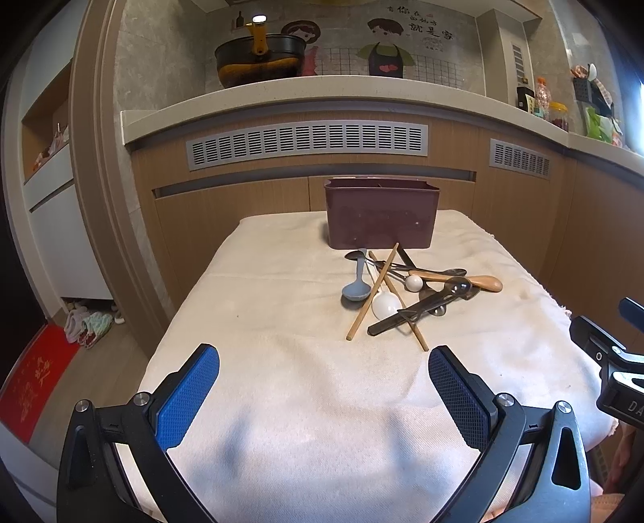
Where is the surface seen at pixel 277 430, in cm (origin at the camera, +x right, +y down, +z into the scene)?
(-3.5, 12.0, 15.9)

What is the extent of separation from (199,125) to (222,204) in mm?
219

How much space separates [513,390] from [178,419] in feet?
0.82

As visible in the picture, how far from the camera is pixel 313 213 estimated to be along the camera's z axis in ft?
1.86

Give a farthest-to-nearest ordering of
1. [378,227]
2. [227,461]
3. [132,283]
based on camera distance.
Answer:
1. [132,283]
2. [378,227]
3. [227,461]

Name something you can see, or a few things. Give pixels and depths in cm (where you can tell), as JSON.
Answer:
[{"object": "wooden spoon", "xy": [479, 282], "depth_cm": 29.0}, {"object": "kitchen counter", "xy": [306, 95], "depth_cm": 42.8}, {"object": "black pan", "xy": [261, 60]}, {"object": "dark maroon bin", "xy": [381, 217], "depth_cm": 37.4}, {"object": "grey-blue spoon", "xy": [356, 287], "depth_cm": 30.3}, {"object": "red mat", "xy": [32, 378]}]

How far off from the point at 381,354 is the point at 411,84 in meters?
0.54

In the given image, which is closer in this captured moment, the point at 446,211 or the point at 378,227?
the point at 378,227

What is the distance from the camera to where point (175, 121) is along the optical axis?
434 millimetres

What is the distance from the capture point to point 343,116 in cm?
47.4

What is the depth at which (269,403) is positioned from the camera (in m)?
0.18

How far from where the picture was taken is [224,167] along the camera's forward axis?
52.9 cm

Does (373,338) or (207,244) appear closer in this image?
(373,338)

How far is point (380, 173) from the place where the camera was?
0.55m

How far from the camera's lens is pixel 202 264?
0.67 metres

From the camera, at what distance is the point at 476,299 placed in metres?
0.28

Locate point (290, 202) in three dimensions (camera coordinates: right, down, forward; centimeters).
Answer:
(-7.9, -16.9, 58.0)

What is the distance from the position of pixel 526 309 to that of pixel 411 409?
0.717ft
